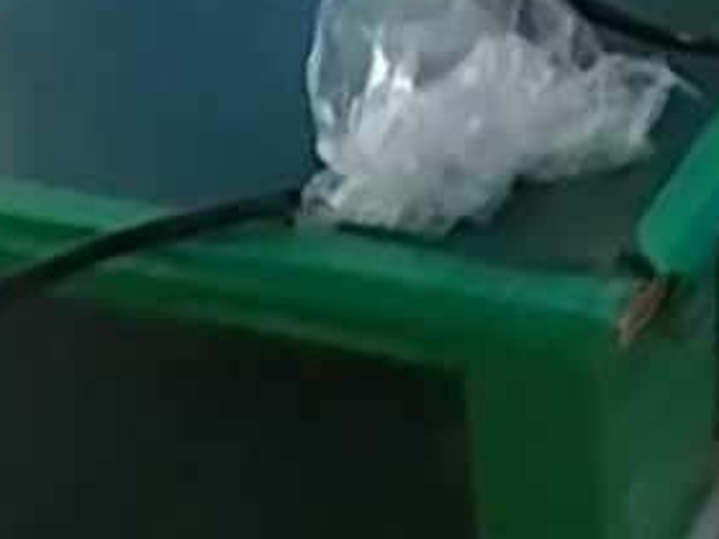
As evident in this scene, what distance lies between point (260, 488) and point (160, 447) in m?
0.041

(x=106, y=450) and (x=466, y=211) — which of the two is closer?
(x=466, y=211)

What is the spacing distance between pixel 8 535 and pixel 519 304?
31.7 cm

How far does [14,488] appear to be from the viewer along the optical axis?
761 millimetres

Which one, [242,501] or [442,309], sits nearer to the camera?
[442,309]

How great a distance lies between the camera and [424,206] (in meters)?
0.574

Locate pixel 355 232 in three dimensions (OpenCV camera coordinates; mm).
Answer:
(-1, -10, 563)

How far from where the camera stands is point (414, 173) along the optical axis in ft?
1.864

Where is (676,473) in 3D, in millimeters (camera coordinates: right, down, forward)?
(94, 60, 587)

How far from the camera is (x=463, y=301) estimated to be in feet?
1.752

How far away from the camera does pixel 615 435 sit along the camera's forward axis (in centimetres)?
55.4

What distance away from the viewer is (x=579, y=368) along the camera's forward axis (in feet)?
1.758

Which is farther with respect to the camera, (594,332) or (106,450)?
(106,450)

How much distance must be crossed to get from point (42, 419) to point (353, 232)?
0.217 m

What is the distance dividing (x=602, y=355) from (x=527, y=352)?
2.0cm

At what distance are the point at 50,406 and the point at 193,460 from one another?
57 mm

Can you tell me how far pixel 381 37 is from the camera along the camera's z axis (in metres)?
0.613

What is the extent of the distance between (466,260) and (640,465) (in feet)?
0.260

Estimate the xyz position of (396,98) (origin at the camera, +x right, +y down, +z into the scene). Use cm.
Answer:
(1.1, -4.8, 56.6)

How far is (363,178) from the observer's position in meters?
0.578

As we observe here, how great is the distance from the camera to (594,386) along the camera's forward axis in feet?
1.771
